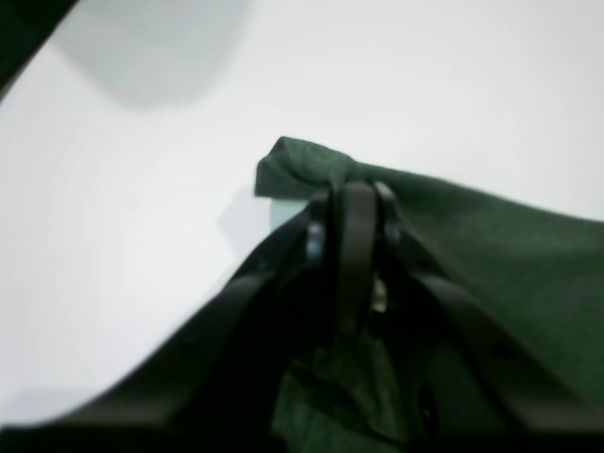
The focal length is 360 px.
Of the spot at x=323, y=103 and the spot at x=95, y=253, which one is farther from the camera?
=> The spot at x=323, y=103.
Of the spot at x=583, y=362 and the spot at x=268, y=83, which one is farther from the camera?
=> The spot at x=268, y=83.
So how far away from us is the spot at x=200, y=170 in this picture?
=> Approximately 178 mm.
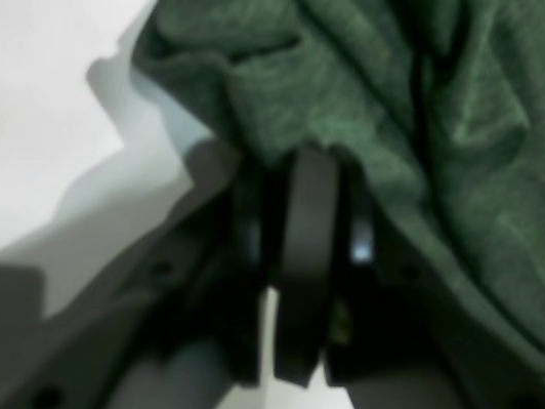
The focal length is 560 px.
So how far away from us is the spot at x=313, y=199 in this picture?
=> Approximately 95 mm.
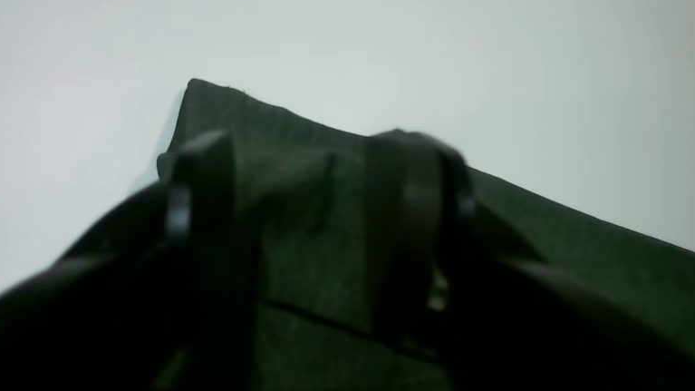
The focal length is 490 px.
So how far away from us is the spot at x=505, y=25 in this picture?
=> Approximately 233 mm.
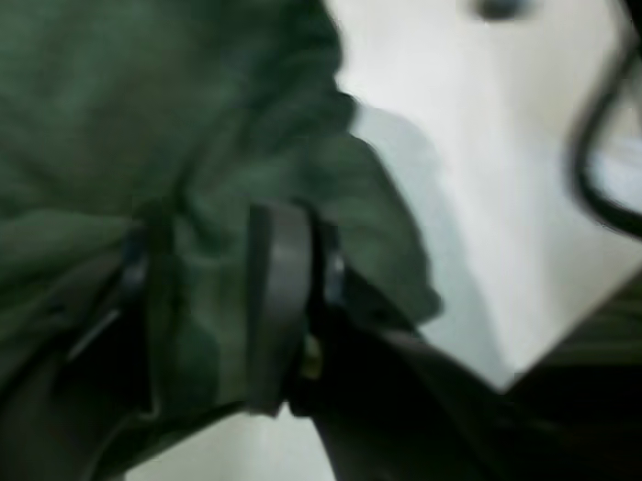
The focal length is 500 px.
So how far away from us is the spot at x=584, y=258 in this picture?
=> Approximately 413 mm.
